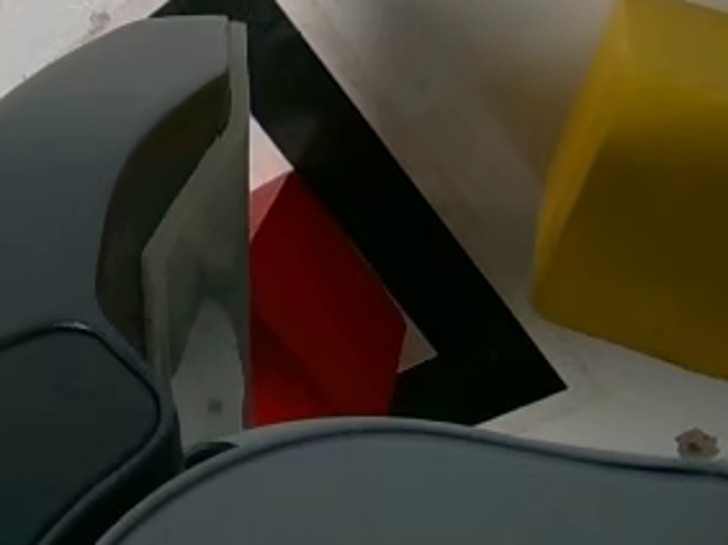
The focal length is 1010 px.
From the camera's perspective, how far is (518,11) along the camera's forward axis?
163 mm

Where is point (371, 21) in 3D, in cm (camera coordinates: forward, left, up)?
(16.8, -0.1, 4.2)

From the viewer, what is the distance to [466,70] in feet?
0.56

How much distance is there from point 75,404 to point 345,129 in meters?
0.12

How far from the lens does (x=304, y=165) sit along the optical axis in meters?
0.18

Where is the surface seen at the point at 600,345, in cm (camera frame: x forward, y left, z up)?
(19.6, -4.3, -1.3)

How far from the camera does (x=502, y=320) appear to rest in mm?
196

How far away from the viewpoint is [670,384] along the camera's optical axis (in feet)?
0.65

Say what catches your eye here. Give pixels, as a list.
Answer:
- red cube (312, 309)

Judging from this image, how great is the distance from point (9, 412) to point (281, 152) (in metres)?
0.12

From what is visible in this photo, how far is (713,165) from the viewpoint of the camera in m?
0.13

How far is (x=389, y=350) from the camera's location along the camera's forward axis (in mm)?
190

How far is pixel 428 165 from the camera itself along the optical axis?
18.1 cm

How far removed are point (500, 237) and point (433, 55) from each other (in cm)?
3.7

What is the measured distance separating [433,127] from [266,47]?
32 mm
